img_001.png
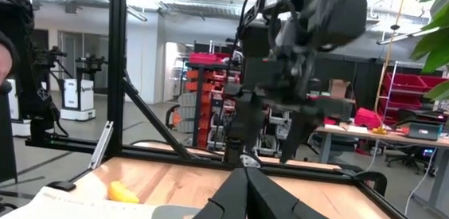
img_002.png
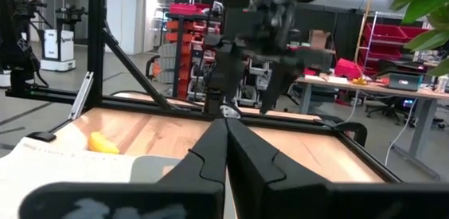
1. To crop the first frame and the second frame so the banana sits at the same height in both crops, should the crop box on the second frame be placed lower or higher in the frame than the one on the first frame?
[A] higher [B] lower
[A]
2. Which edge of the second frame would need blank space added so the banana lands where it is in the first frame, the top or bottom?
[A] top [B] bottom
[A]
